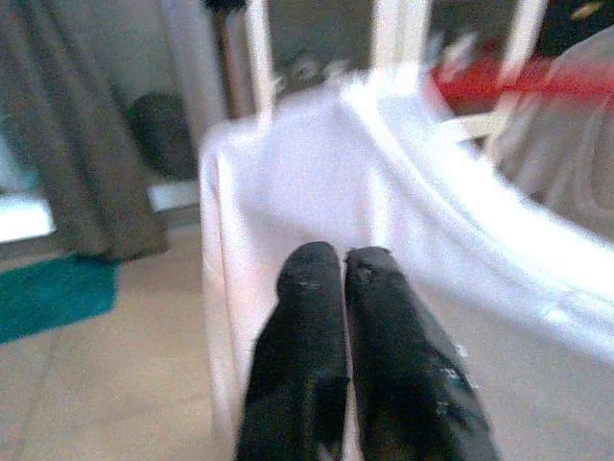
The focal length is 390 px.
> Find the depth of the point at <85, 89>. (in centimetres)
Approximately 95.6 centimetres.
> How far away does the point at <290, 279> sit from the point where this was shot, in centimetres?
Depth: 7.4 centimetres.
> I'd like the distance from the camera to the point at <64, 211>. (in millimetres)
Roughly 1078 millimetres.
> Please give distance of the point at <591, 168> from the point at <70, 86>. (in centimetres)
I get 106.2 centimetres.
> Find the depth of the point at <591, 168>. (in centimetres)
Looks like 44.9 centimetres.
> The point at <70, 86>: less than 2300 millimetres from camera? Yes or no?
yes
